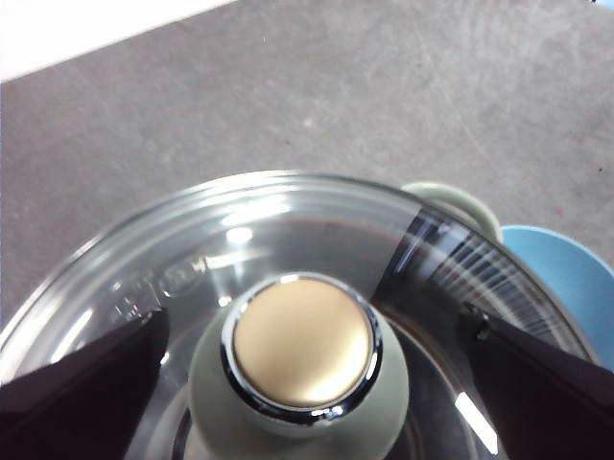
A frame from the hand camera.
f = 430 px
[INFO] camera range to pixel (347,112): 48.6 cm
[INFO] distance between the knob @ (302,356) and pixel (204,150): 35.4 cm
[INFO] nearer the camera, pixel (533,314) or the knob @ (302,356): The knob @ (302,356)
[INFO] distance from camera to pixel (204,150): 43.8 cm
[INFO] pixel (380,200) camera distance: 23.7 cm
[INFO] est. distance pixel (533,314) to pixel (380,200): 9.2 cm
